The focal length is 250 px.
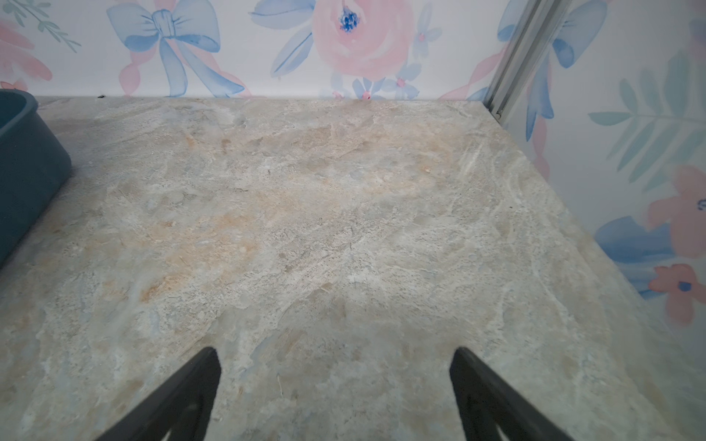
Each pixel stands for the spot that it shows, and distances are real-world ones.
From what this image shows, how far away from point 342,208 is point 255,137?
154 millimetres

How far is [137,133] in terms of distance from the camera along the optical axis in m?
0.310

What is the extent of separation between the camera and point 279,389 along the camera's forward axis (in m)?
0.152

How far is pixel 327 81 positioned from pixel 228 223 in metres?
0.286

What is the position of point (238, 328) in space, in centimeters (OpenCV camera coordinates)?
(-6.9, 7.1, 17.3)

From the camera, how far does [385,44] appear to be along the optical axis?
368mm

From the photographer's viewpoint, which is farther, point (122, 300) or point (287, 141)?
point (287, 141)

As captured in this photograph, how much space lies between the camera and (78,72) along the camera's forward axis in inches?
14.72

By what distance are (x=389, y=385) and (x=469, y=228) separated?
0.502ft

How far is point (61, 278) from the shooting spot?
7.46 inches

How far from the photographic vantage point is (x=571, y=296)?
0.643 ft

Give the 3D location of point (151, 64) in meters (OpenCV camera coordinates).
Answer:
(-0.278, -0.219, 0.372)

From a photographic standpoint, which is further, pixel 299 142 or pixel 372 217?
pixel 299 142

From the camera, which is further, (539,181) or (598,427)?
(539,181)

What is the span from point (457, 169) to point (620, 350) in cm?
19.0

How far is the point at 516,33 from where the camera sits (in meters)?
0.362

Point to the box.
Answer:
[27,164]

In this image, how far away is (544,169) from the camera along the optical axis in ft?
1.141
